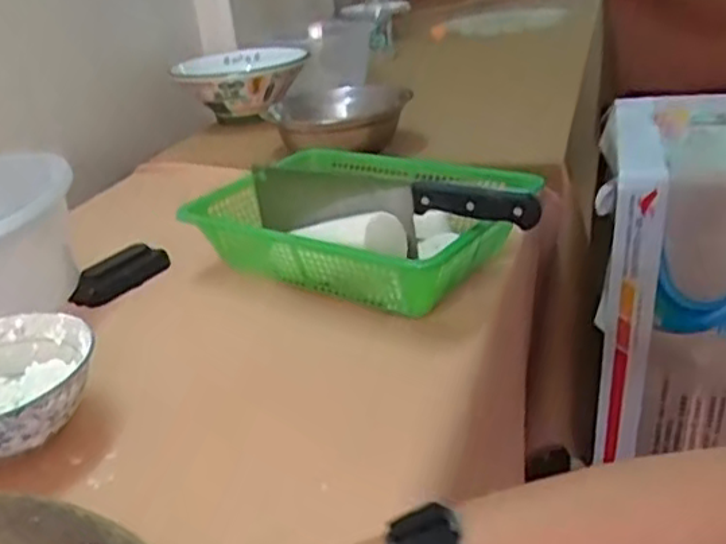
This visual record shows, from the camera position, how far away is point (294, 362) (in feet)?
2.186

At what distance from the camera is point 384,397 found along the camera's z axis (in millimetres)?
646

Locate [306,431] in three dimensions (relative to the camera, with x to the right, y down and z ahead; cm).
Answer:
(-5.0, 14.2, 68.1)

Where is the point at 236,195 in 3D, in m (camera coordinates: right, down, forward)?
(-0.132, -0.079, 0.795)

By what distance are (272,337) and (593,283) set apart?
18.41 inches

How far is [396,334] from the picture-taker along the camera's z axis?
0.650 meters

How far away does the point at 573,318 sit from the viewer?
0.969 meters

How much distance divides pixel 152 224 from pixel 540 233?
0.499m

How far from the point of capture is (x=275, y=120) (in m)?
1.071

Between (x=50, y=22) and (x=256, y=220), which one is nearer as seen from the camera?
(x=256, y=220)

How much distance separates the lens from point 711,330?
2.746ft

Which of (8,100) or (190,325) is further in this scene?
(8,100)

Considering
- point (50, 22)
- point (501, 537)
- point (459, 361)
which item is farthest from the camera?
point (50, 22)

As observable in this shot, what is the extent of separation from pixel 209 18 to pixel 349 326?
94.9cm

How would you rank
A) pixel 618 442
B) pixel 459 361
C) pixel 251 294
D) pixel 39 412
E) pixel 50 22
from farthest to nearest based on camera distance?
pixel 50 22 > pixel 618 442 > pixel 251 294 > pixel 459 361 > pixel 39 412

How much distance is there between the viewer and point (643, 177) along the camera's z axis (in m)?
0.823

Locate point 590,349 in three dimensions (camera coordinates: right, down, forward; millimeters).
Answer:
(284, 97, 972)

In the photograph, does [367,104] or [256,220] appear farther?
[367,104]

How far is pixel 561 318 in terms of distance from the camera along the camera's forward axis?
97.0cm

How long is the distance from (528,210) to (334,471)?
0.283 m

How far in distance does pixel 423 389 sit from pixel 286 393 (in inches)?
4.85

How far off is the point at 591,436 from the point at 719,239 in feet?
1.290

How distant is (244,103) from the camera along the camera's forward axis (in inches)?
49.46
